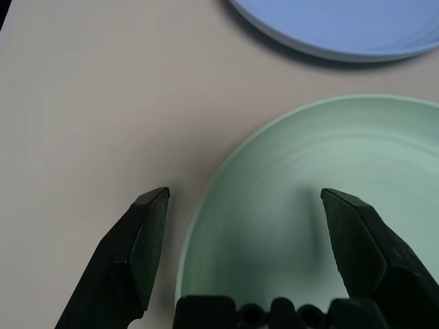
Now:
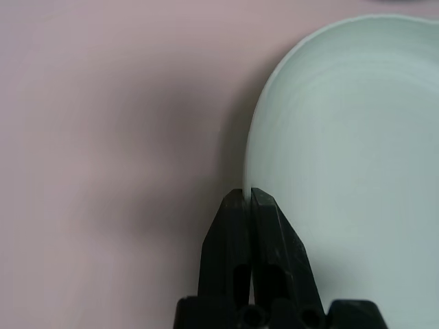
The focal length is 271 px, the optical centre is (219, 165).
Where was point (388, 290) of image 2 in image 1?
out of view
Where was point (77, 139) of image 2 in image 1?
[58, 228]
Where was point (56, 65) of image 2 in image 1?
[46, 155]
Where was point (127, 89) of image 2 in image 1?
[110, 174]
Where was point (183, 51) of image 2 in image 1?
[167, 133]
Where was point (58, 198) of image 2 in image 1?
[32, 295]
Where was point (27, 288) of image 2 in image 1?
out of view
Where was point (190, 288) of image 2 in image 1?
out of view
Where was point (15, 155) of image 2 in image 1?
out of view
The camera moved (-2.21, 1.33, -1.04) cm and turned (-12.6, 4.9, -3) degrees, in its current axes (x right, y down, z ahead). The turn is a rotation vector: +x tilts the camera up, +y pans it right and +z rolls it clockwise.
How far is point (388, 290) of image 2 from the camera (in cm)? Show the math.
Match in image 1: out of view, so can't triangulate
Estimated depth ~ 14.3 cm
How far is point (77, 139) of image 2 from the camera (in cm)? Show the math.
Match in image 1: (58, 228)
Lens distortion: small
Without the rotation = (58, 228) rotated by (12.6, -4.9, 3) degrees = (28, 160)
Shift in x = 28 - 77 = -49 px
Pixels from centre = 28 - 219 = -191 px
Depth = (focal length * move right - pixels from centre * move ahead) / shift = (271 * (-2.21) - (-191) * (-1.04)) / (-49) = (-598.91 - 198.64) / (-49) = -797.55 / (-49) = 16.3 cm
